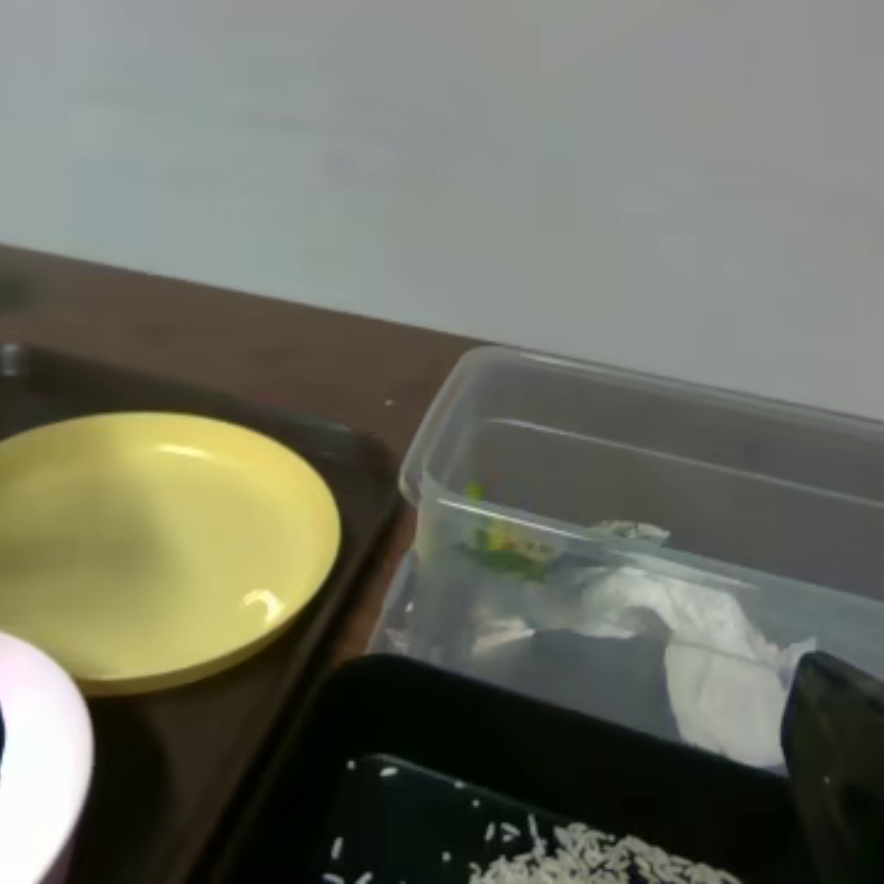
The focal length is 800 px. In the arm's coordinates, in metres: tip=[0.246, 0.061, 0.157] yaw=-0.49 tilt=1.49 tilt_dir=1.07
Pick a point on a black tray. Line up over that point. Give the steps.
Black tray: pixel (494, 759)
Spot straight below the gripper: below the picture
Error right in the picture ≈ 0.051 m
Error up in the picture ≈ 0.117 m
Picture right, in the arm's axes = (cos(yaw), sin(yaw)) = (cos(-0.49), sin(-0.49)) = (0.882, -0.471)
Picture up, in the arm's axes = (-sin(yaw), cos(yaw)) = (0.471, 0.882)
Move = error right × picture right + error up × picture up = 0.051 × (0.882, -0.471) + 0.117 × (0.471, 0.882) = (0.100, 0.079) m
Target = tip + move = (0.246, 0.061) + (0.100, 0.079) = (0.346, 0.140) m
Length of the move = √(0.100² + 0.079²) = 0.127 m
Lined up before the move (within 0.02 m)? 0.127 ≥ 0.02, so no
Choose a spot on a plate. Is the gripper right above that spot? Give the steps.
Plate: pixel (124, 538)
Spot straight below the gripper: below the picture
Error right in the picture ≈ -0.106 m
Error up in the picture ≈ 0.233 m
Picture right, in the arm's axes = (cos(yaw), sin(yaw)) = (cos(-0.49), sin(-0.49)) = (0.882, -0.471)
Picture up, in the arm's axes = (-sin(yaw), cos(yaw)) = (0.471, 0.882)
Move = error right × picture right + error up × picture up = -0.106 × (0.882, -0.471) + 0.233 × (0.471, 0.882) = (0.016, 0.255) m
Target = tip + move = (0.246, 0.061) + (0.016, 0.255) = (0.262, 0.316) m
Length of the move = √(0.016² + 0.255²) = 0.256 m
Lined up (within 0.02 m)? 0.256 ≥ 0.02, so no
